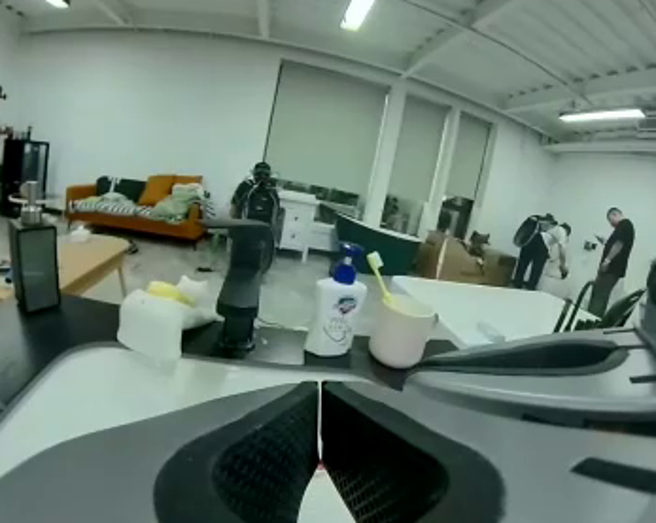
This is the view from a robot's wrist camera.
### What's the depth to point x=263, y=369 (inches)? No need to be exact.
15 inches.

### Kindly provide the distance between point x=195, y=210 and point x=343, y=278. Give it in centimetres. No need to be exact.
303 centimetres.

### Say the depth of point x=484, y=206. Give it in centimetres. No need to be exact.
421 centimetres.

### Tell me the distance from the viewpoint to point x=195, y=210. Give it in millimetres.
2967 millimetres.

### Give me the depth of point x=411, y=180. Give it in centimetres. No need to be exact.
410 centimetres.

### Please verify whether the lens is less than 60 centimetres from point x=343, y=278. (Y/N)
Y.

